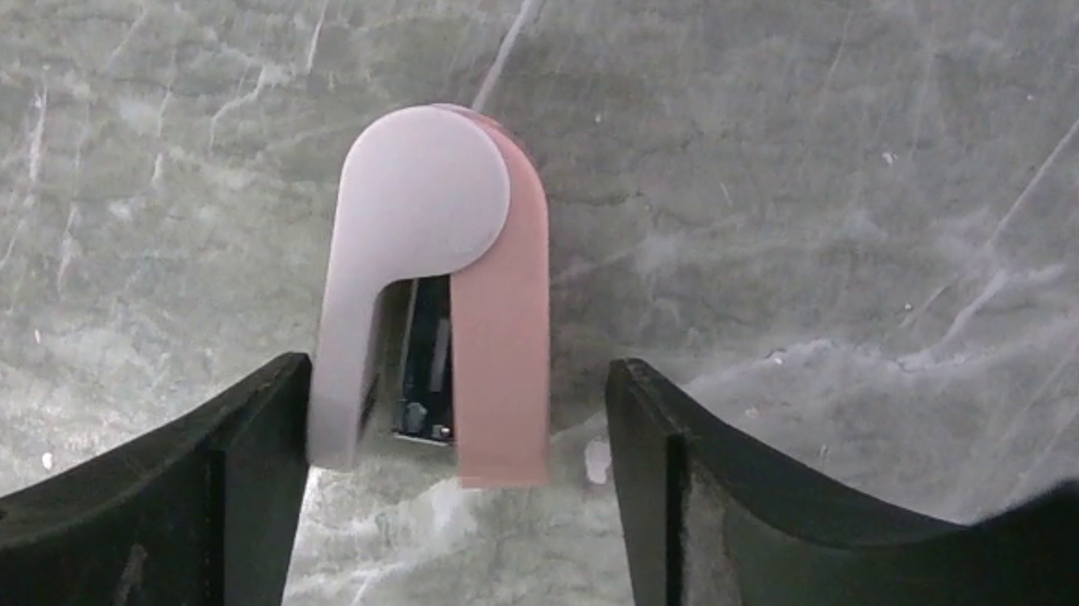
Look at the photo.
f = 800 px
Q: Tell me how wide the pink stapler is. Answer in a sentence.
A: I'd put it at 1.4 inches.
